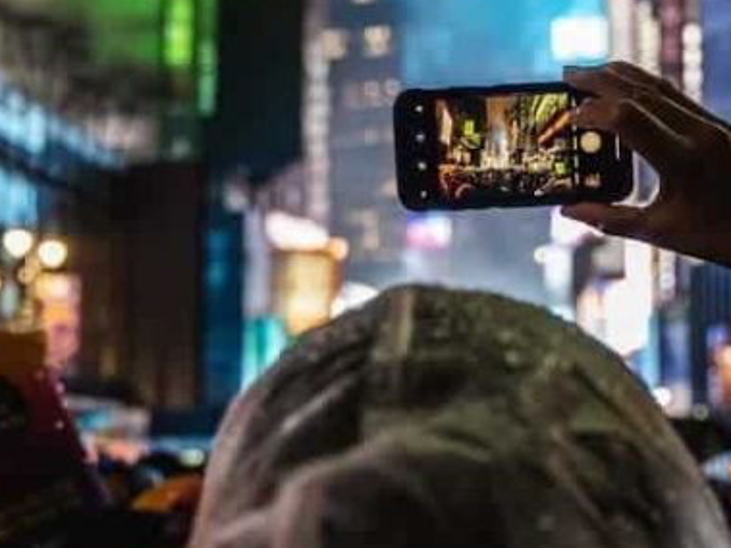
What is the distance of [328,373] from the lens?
129 centimetres

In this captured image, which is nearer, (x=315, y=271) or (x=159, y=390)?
(x=159, y=390)

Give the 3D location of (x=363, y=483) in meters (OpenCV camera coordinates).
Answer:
(0.00, 0.15, 1.18)

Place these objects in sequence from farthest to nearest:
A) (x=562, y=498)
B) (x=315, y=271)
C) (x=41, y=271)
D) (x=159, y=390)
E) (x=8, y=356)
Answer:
(x=315, y=271), (x=159, y=390), (x=41, y=271), (x=8, y=356), (x=562, y=498)

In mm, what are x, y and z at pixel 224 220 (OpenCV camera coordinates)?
(-4009, -1516, 48288)

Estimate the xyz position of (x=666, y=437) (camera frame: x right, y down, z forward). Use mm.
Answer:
(236, 128, 1310)

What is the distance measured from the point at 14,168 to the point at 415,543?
3877 centimetres

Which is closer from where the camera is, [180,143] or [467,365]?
[467,365]

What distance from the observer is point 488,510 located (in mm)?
1179

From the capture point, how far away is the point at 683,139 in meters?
1.89

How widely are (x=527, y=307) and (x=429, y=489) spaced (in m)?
0.25

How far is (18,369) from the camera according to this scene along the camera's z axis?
4095mm

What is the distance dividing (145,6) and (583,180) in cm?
4836

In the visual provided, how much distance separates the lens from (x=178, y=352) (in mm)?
45849

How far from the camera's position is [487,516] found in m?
1.18

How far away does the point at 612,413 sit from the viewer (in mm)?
1283

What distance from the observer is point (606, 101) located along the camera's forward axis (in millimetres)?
1889

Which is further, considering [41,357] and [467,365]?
[41,357]

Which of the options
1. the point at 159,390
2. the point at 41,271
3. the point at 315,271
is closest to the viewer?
the point at 41,271

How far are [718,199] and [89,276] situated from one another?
44898mm

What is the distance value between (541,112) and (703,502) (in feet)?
2.82

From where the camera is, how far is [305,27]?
1977 inches

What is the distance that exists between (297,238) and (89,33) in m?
15.8
